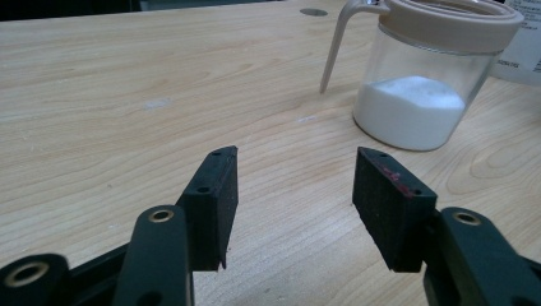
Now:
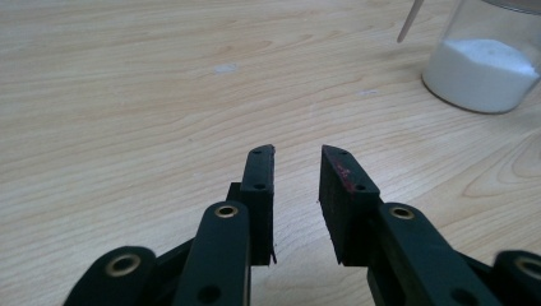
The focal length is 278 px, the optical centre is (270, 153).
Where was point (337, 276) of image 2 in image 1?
out of view
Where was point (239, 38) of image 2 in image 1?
[175, 71]
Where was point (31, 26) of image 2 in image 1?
out of view
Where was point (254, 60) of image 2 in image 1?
[190, 92]
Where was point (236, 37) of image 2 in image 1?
[173, 70]
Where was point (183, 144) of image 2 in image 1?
[100, 192]
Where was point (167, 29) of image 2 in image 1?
[97, 65]
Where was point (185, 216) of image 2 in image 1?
hidden
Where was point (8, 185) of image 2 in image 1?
out of view
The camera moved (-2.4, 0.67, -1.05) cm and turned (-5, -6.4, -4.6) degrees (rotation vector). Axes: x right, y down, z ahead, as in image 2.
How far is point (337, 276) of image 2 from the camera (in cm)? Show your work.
Match in image 1: out of view, so can't triangulate
Depth by eye ≈ 12.9 cm
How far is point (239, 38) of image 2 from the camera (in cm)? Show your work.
Match in image 1: (175, 71)
Lens distortion: small
Without the rotation = (175, 71) rotated by (5, 6.4, 4.6) degrees = (214, 41)
Disparity in x = 214 - 239 = -25 px
Pixels from centre = 214 - 270 = -56 px
Depth = (focal length * move right - pixels from centre * move ahead) / disparity = (278 * (-2.4) - (-56) * (-1.05)) / (-25) = (-667.2 - 58.8) / (-25) = -726 / (-25) = 29.0 cm
